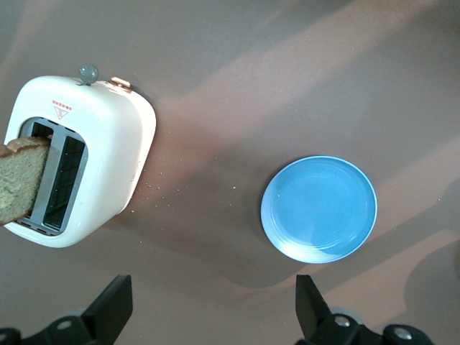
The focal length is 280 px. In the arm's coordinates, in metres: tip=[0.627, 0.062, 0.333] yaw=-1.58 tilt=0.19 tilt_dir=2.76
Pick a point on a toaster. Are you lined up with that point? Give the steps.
Toaster: at (101, 144)
Where the gripper would land: (239, 160)
Error right in the picture: about -0.160 m
Error up in the picture: about 0.055 m
Picture right, in the arm's axes = (cos(yaw), sin(yaw)) = (cos(-1.58), sin(-1.58)) = (-0.009, -1.000)
Picture up, in the arm's axes = (-sin(yaw), cos(yaw)) = (1.000, -0.009)
Move = error right * picture right + error up * picture up = -0.160 * (-0.009, -1.000) + 0.055 * (1.000, -0.009) = (0.056, 0.160) m
Goal = tip + move = (0.627, 0.062) + (0.056, 0.160) = (0.683, 0.222) m
Distance to move = sqrt(0.056^2 + 0.160^2) = 0.170 m
Lined up (within 0.02 m)? 0.170 >= 0.02, so no
